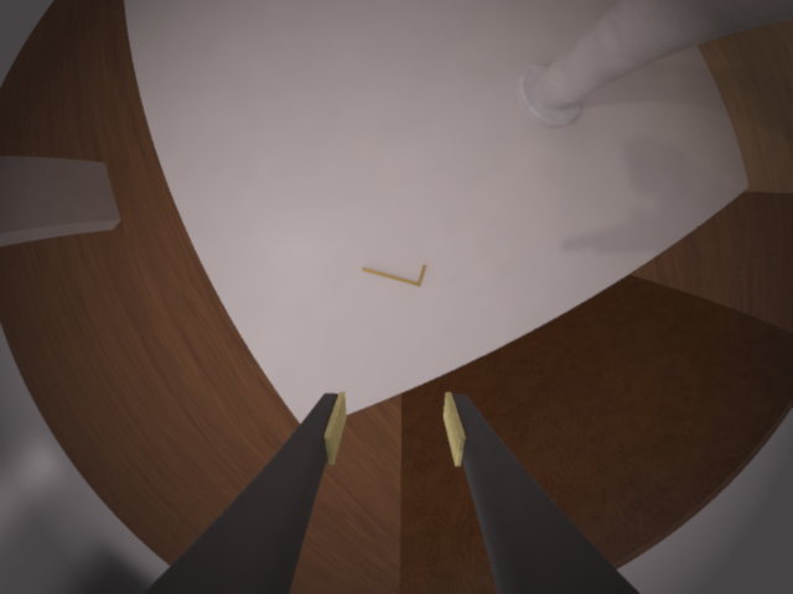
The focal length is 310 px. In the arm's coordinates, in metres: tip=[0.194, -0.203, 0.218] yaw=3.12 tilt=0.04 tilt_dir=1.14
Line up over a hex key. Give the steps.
Hex key: pixel (398, 279)
Going straight down, the gripper lands at: (400, 269)
Gap right in the picture ≈ -0.003 m
Gap up in the picture ≈ -0.012 m
Picture right, in the arm's axes = (cos(yaw), sin(yaw)) = (cos(3.12), sin(3.12)) = (-1.000, 0.022)
Picture up, in the arm's axes = (-sin(yaw), cos(yaw)) = (-0.022, -1.000)
Move = gap right * picture right + gap up * picture up = -0.003 * (-1.000, 0.022) + (-0.012) * (-0.022, -1.000) = (0.003, 0.012) m
Goal = tip + move = (0.194, -0.203) + (0.003, 0.012) = (0.197, -0.191) m
Length of the move = sqrt(0.003^2 + 0.012^2) = 0.012 m
Lined up before moving (within 0.02 m)? 0.012 < 0.02, so yes
